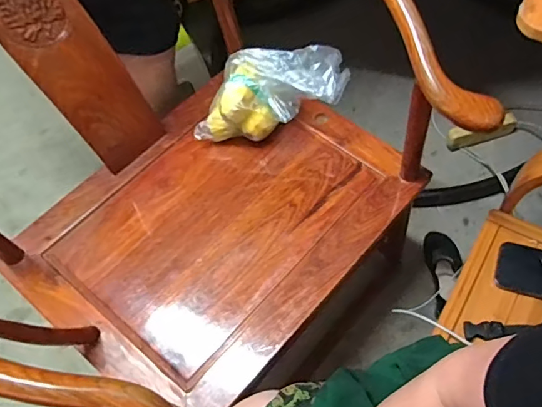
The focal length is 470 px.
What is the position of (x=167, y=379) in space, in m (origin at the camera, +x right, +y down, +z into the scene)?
(-0.142, 0.248, 0.669)

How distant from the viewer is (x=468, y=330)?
26.25 inches

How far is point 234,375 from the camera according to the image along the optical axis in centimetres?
65.9

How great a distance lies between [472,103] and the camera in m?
0.579

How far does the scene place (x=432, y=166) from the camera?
1.279 m

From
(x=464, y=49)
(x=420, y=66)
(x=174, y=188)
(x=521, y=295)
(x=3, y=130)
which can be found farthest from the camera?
(x=464, y=49)

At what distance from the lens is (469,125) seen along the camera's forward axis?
58.4cm

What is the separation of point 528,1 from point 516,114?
82.0 centimetres

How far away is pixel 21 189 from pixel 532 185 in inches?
49.94

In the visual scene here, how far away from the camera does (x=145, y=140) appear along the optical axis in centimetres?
86.1

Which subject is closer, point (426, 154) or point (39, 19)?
point (39, 19)

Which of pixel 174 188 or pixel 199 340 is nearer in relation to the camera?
pixel 199 340

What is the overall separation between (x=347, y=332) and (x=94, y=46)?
0.726 meters

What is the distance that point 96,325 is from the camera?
0.721m

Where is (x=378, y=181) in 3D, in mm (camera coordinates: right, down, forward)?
(184, -36, 786)

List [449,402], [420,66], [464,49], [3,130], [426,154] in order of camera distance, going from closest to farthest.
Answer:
[449,402]
[420,66]
[426,154]
[3,130]
[464,49]

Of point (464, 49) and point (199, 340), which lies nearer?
point (199, 340)

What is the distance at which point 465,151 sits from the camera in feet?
4.054

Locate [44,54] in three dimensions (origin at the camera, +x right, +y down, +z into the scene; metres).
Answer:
(-0.305, -0.200, 0.731)

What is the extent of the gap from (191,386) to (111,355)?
0.413 feet

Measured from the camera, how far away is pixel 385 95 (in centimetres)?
131.4

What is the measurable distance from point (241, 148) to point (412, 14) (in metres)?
0.375

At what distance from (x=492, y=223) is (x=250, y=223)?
40.0cm
